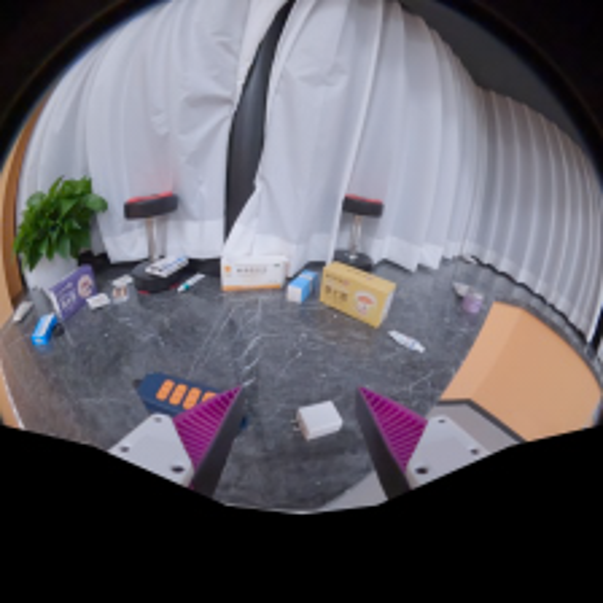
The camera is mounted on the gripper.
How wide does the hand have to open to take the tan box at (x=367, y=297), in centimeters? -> Something like 9.7 cm.
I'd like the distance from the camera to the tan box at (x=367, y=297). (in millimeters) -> Depth: 531 mm.
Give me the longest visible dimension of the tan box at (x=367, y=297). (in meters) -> It comes to about 0.178 m.
